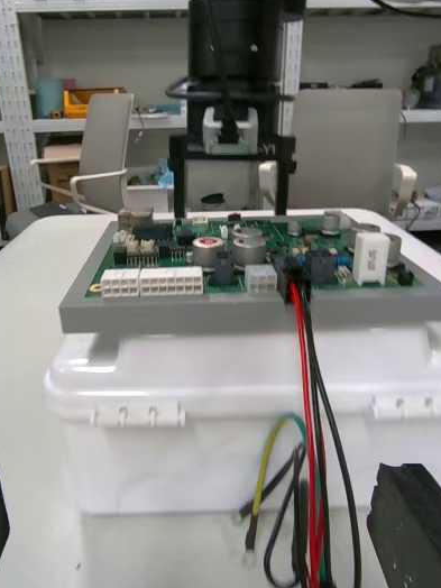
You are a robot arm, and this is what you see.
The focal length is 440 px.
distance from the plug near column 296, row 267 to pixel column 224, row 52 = 24.8 cm.
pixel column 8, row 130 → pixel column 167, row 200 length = 95.1 cm.
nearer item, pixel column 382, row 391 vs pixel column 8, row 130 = Pixel column 382, row 391.
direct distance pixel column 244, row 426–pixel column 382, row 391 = 7.9 cm.
